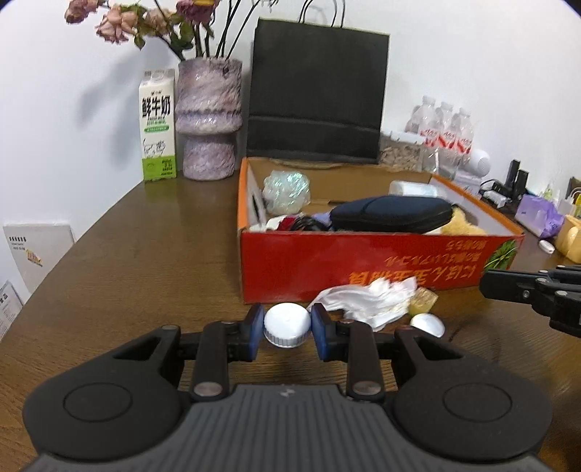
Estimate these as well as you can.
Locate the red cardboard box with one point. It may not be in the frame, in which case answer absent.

363,265

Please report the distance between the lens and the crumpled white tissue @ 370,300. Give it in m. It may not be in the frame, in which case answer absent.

0.19

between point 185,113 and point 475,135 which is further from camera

point 475,135

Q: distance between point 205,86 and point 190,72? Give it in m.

0.04

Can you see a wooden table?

yes

